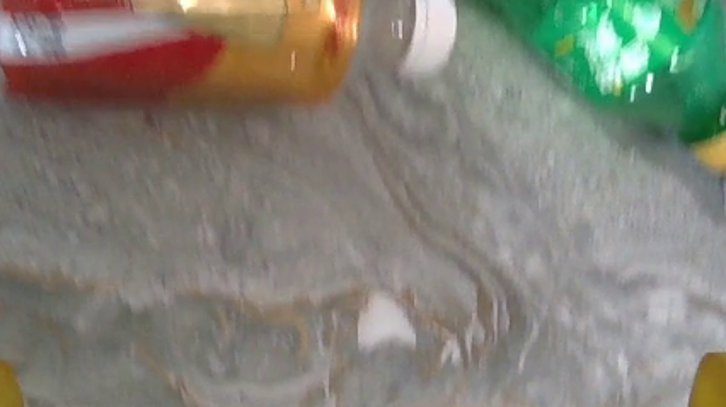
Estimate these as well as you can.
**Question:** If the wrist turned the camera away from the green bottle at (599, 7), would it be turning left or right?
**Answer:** left

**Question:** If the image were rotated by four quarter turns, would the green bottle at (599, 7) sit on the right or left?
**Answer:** right

